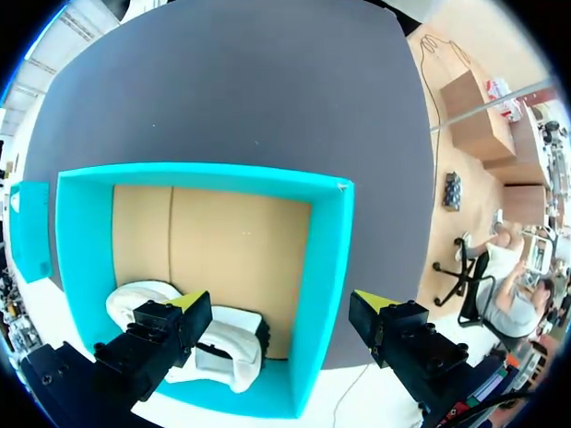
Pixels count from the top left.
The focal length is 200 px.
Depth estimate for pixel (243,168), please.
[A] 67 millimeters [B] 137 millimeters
B
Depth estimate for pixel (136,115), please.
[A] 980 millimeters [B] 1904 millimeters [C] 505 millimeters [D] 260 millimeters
D
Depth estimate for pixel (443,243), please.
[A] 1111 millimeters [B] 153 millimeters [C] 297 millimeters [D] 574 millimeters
A
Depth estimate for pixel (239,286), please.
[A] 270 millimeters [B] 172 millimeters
A
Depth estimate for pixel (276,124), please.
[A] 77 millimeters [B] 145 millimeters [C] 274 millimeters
C
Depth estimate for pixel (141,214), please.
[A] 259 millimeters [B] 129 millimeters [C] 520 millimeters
A
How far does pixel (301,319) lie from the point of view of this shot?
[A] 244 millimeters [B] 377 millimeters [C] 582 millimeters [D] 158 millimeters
A
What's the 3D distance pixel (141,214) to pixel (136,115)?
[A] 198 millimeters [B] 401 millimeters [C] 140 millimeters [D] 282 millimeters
A
